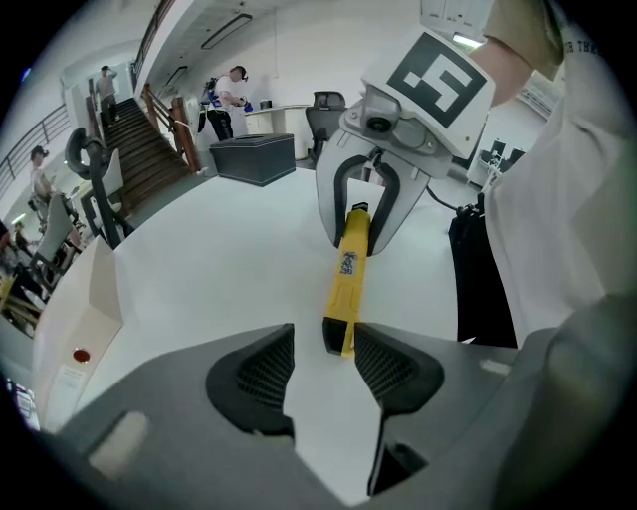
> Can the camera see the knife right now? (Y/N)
Y
